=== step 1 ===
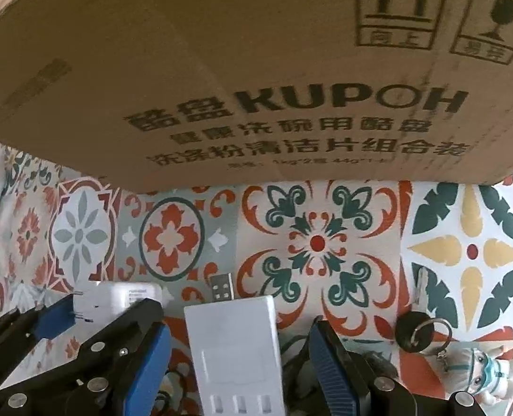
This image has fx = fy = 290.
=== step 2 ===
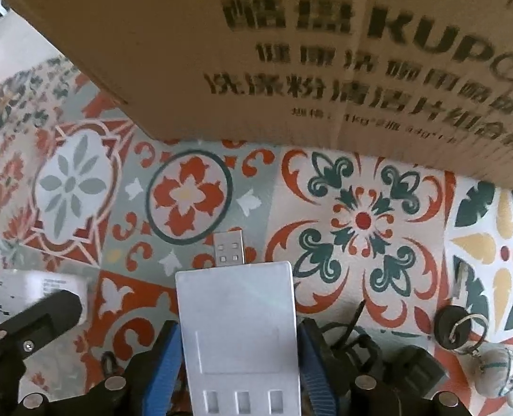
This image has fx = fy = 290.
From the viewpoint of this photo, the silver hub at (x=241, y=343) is 10.5 centimeters away.
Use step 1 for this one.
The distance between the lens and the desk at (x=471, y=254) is 13.0 centimeters.
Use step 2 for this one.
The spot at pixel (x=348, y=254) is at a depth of 13.4 centimeters.
